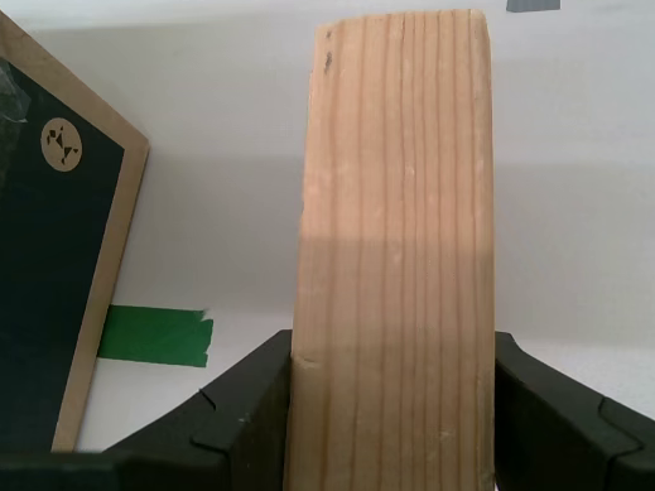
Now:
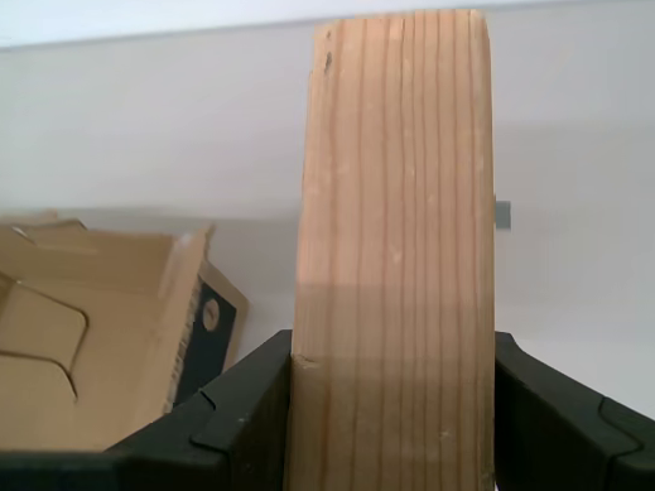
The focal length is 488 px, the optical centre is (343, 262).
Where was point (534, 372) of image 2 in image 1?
on the gripper
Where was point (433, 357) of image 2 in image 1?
moved
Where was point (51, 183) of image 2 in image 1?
out of view
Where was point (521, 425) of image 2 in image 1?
on the gripper
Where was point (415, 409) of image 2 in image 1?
moved
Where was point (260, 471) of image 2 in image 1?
on the gripper
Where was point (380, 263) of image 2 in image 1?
moved
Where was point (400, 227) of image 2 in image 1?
moved
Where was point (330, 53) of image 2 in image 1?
moved
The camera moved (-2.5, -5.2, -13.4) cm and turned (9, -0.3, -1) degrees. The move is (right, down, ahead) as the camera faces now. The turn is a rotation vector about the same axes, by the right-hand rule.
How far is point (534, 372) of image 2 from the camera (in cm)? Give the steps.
In image 1: it moves with the camera, so can't triangulate
Depth ~ 8.2 cm
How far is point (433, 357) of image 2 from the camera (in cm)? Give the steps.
In image 1: it moved, so can't triangulate
Depth ~ 8.4 cm
